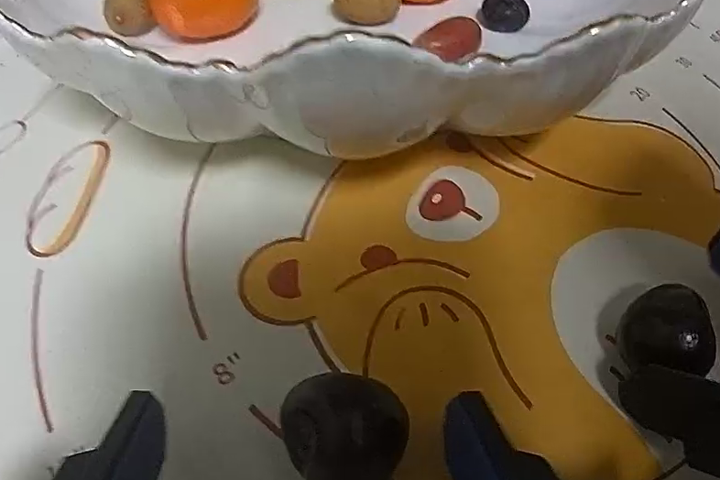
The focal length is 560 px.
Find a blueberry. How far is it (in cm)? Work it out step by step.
Position in the image: (343, 426)
Edge pixels: (282, 435), (408, 435)
Size in pixels = 408 − 282 = 126 px
True size ≈ 2.6 cm
Depth = focal length × true size ÷ size in pixels = 560 × 2.6 ÷ 126 = 11.6 cm
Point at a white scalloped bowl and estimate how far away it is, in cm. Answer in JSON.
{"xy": [328, 87], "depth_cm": 11.4}
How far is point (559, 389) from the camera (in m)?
0.129
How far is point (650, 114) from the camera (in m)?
0.189
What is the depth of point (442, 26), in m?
0.189
